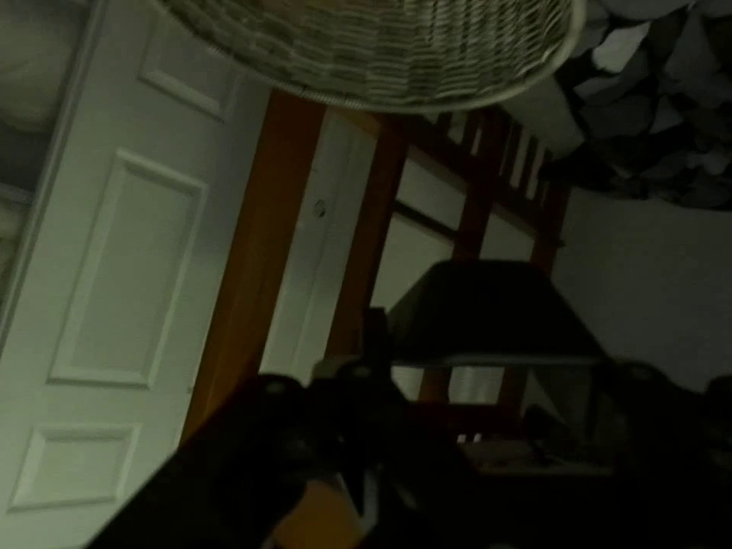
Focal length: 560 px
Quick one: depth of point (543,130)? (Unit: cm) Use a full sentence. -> Along the camera's viewing axis, point (543,130) is 127.3 cm out.
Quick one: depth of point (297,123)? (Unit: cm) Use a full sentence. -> Along the camera's viewing axis, point (297,123) is 81.5 cm out.
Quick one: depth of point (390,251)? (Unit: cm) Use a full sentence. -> Along the camera's viewing axis, point (390,251) is 117.7 cm out.
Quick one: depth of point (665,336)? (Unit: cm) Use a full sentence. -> Along the camera's viewing axis, point (665,336) is 139.9 cm out.
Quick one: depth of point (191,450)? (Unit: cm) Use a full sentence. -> Along the camera's viewing axis, point (191,450) is 9.7 cm out.
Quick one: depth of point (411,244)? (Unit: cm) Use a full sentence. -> Along the camera's viewing axis, point (411,244) is 123.4 cm out.
